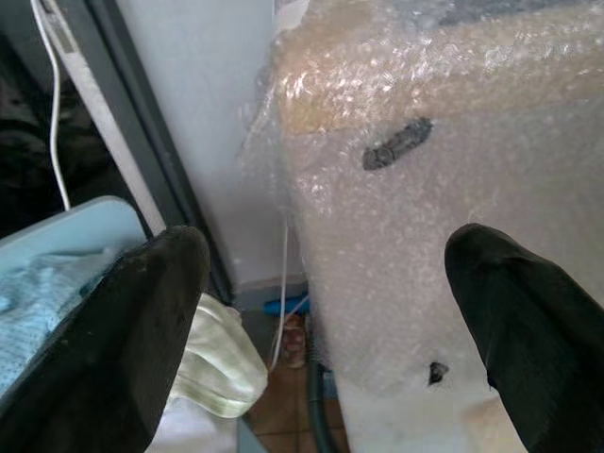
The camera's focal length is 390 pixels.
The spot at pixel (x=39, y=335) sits 0.389 m from the camera.
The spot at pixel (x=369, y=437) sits 0.560 m from the camera.
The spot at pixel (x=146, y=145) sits 0.833 m from the camera.
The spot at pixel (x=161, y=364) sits 0.074 m from the camera.
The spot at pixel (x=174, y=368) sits 0.081 m from the camera.
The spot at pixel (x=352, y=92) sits 0.257 m from the camera.
